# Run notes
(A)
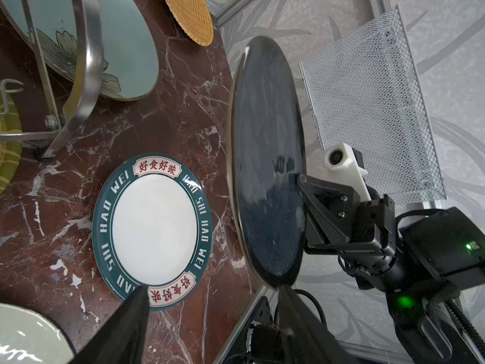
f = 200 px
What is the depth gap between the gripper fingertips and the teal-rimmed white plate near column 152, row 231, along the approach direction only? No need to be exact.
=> 7 in
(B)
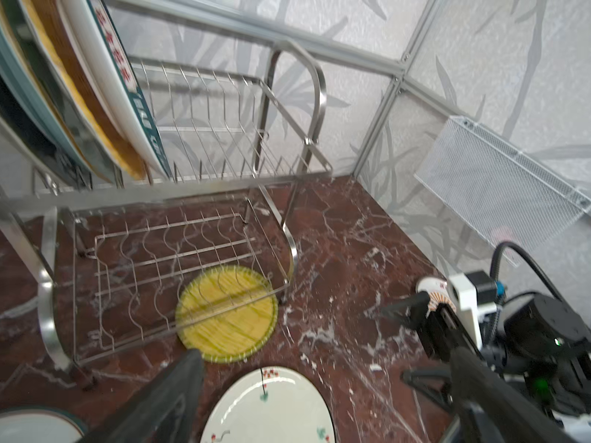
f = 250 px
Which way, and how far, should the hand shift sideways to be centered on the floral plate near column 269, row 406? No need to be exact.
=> left 4 in
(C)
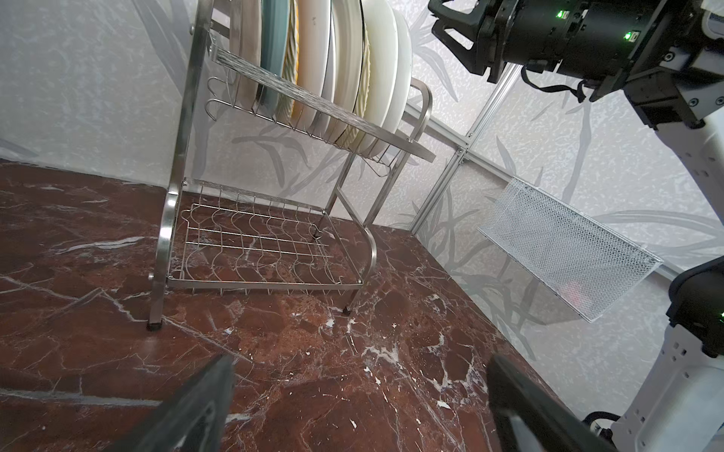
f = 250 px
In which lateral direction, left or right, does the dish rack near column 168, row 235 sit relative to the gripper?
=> left
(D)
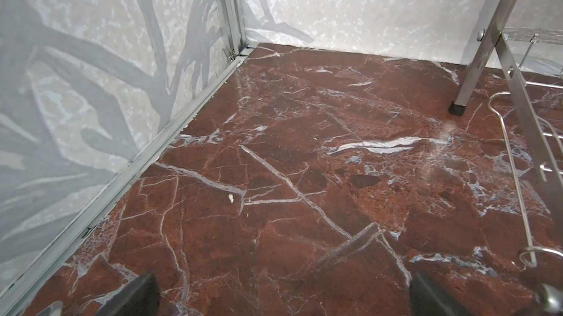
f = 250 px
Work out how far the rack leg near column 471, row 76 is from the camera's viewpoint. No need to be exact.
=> 10 in
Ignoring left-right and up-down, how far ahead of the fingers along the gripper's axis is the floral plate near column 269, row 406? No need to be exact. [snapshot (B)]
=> 7 in
